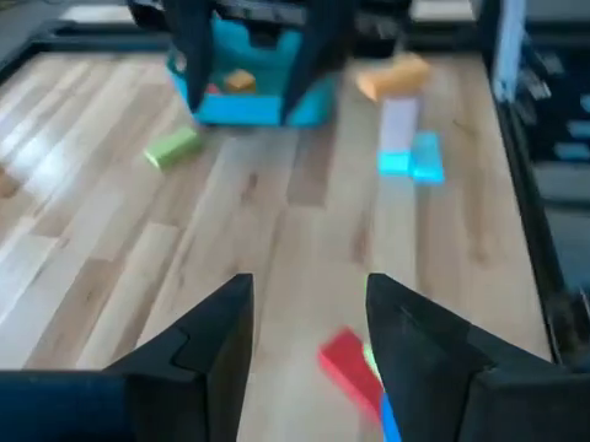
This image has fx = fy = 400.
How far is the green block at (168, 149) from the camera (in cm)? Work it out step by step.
Real span ≈ 6.5 cm
Edge pixels: (149, 160), (198, 134)
Span in the image = √((198 − 149)² + (160 − 134)²) = 55 px
Distance = focal length × real span / span in the image = 400 × 6.5 / 55 = 47.3 cm
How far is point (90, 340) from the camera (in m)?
0.332
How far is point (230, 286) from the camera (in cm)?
9.6
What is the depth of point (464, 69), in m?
0.536
